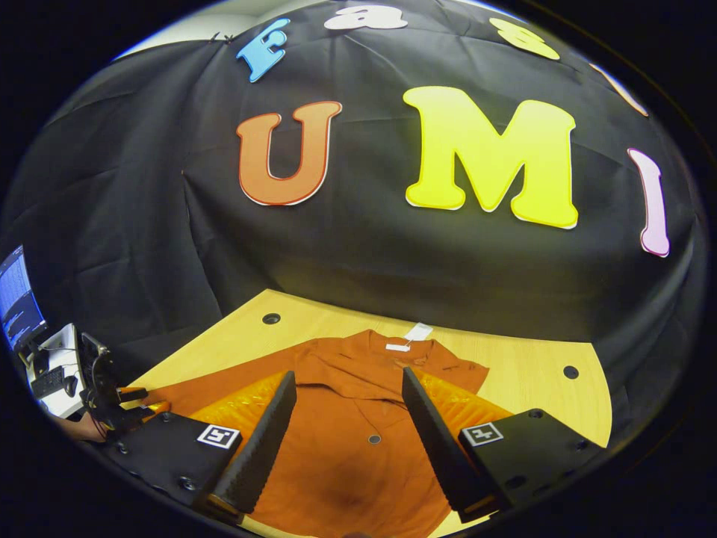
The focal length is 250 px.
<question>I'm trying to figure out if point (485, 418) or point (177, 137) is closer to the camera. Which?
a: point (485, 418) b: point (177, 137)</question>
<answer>a: point (485, 418)</answer>
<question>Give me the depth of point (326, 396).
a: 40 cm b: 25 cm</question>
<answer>a: 40 cm</answer>
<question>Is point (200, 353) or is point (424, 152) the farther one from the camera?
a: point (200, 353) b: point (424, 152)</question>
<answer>a: point (200, 353)</answer>
